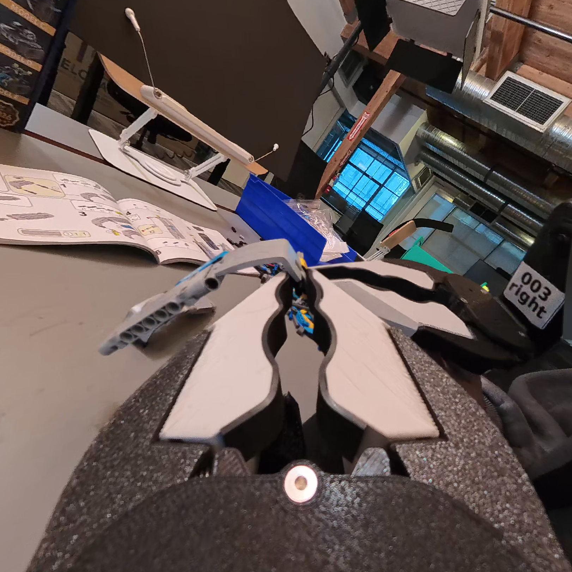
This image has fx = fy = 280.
What's nearer the camera in this picture, point (104, 99) or point (175, 222)?
Answer:
point (175, 222)
Check whether point (501, 172) lies at a greater depth than point (379, 338).
Answer:
yep
Can you tell me whether point (426, 25) or point (254, 25) is closer to the camera?
Answer:
point (254, 25)
please estimate depth for point (165, 165)
Answer:
68.6 centimeters
how far point (104, 99) from point (254, 25)
Answer:
339.2 centimeters
